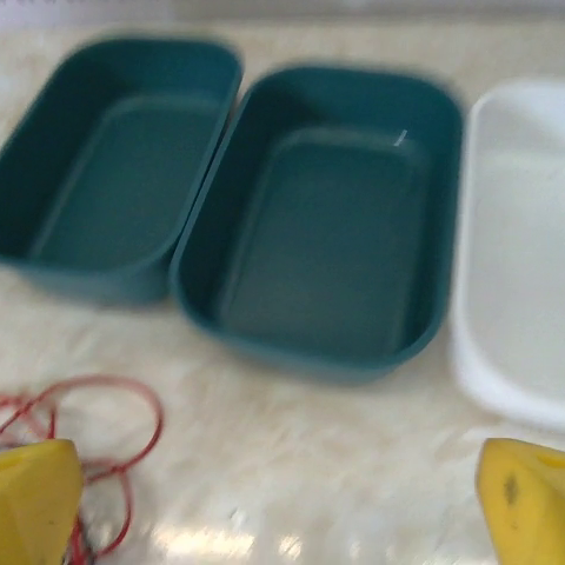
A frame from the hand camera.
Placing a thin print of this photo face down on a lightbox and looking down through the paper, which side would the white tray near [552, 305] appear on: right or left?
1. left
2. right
1
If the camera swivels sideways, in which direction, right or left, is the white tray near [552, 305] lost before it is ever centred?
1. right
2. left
2
